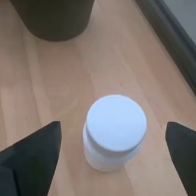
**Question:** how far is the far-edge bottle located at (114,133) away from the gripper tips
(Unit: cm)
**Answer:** 0.3cm

